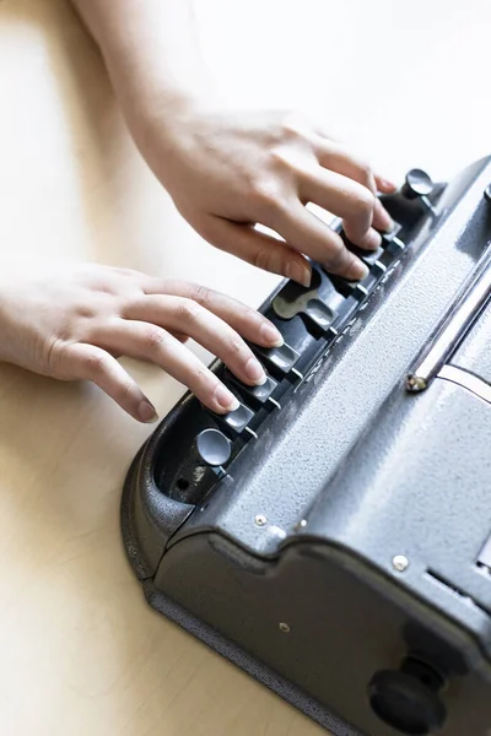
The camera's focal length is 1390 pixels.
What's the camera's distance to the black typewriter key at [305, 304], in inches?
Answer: Roughly 33.2 inches.
